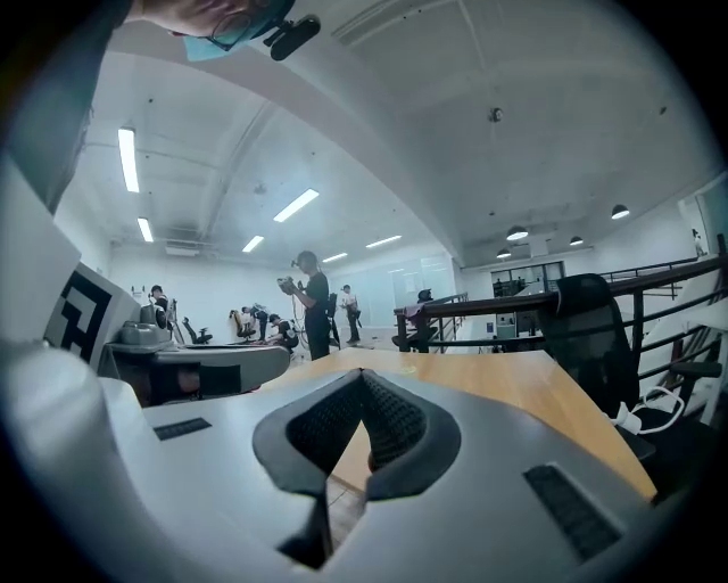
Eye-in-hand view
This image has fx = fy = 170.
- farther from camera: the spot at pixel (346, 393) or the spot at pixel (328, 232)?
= spot at pixel (328, 232)
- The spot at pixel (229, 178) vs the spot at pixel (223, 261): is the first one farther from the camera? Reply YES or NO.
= NO
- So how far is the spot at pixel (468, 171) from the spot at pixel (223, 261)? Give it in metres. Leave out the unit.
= 7.08
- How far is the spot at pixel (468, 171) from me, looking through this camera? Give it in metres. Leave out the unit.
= 2.57
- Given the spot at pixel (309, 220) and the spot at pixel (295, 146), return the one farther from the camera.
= spot at pixel (309, 220)
